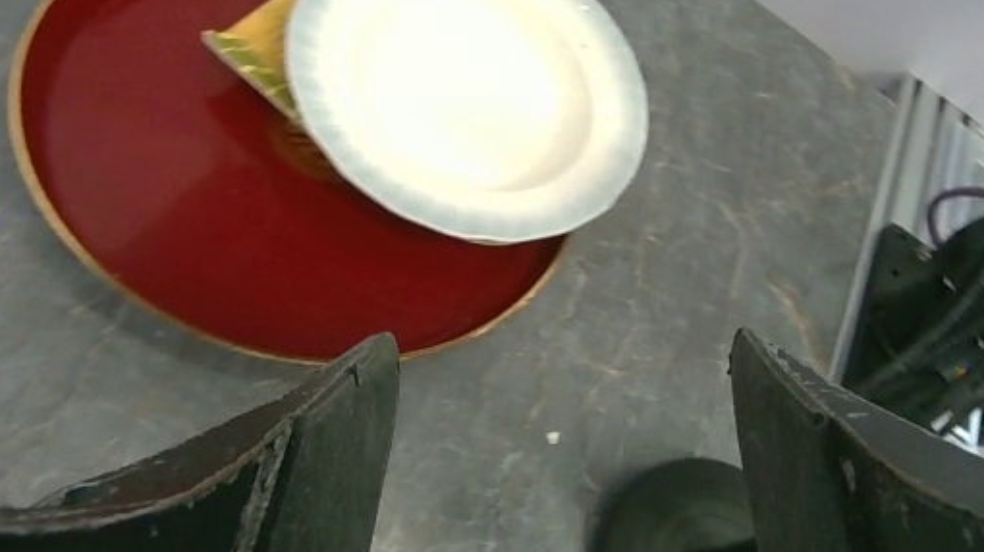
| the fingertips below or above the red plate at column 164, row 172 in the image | below |
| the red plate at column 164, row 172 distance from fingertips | 323 mm |
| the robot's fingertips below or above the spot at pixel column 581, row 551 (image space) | above |
